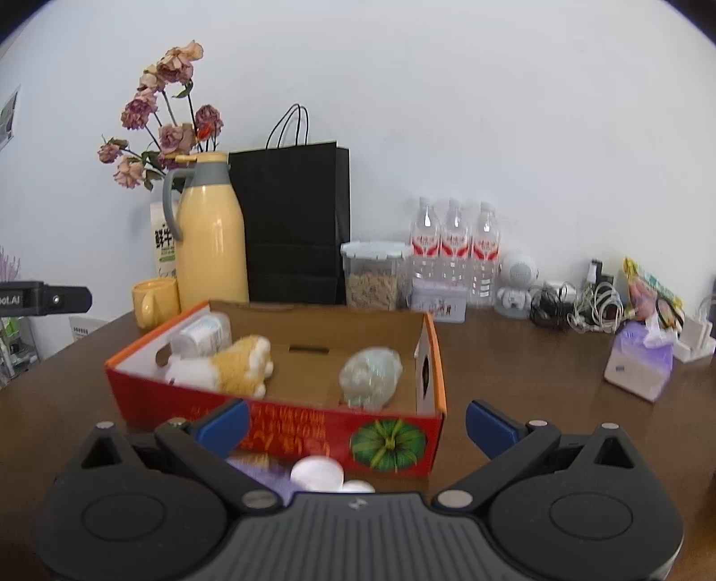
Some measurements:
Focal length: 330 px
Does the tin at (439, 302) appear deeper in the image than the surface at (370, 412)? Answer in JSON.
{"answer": true}

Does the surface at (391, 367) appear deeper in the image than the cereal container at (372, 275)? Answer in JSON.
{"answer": false}

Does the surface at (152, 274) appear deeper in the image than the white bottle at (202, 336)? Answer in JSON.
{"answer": true}

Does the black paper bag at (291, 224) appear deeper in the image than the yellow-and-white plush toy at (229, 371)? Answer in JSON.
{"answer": true}

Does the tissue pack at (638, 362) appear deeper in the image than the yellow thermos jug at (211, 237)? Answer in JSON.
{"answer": false}

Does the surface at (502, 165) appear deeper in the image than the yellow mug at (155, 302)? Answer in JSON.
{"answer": true}

